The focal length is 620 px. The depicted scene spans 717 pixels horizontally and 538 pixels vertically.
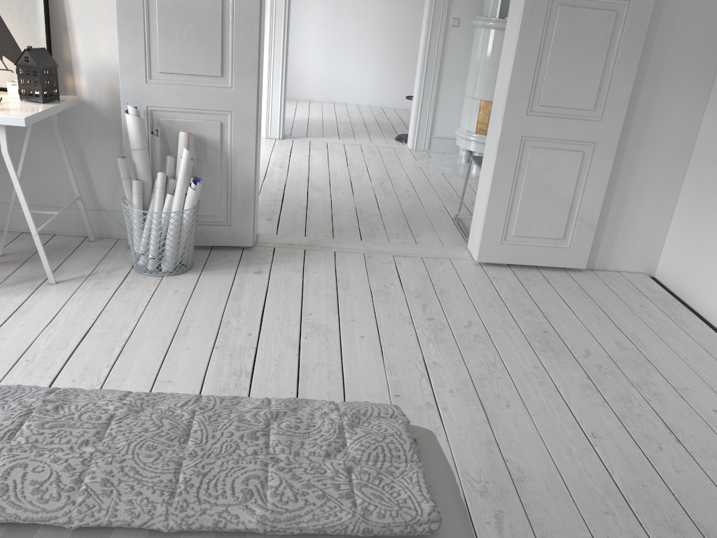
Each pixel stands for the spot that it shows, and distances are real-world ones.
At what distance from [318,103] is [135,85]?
19.5 ft

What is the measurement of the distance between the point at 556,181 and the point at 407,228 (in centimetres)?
106

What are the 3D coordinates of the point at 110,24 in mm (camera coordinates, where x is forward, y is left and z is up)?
(3081, 1228, 1200)

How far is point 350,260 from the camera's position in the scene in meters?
3.54

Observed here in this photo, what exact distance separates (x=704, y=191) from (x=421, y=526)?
3093 mm

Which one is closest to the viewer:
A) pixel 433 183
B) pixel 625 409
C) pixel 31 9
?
pixel 625 409

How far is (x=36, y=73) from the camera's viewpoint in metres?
2.97

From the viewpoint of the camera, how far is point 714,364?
9.22ft

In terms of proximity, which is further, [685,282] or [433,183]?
[433,183]

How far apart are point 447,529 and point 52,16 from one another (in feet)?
10.1

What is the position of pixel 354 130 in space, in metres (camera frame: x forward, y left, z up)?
(7.18, 0.04, 1.57)

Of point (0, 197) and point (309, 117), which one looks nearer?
point (0, 197)

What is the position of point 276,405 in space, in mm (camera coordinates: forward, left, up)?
(1250, 164, -280)

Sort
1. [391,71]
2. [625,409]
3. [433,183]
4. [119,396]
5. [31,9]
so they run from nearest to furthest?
[119,396], [625,409], [31,9], [433,183], [391,71]

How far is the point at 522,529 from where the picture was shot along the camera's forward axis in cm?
179

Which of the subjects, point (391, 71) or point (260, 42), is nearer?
point (260, 42)

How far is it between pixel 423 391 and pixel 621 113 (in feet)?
6.54

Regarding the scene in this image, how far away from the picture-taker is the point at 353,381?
2410 millimetres

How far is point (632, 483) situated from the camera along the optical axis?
6.62ft

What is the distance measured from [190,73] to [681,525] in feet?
9.16

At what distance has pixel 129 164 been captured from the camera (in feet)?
10.5

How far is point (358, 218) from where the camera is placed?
14.0ft

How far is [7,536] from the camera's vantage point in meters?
0.93
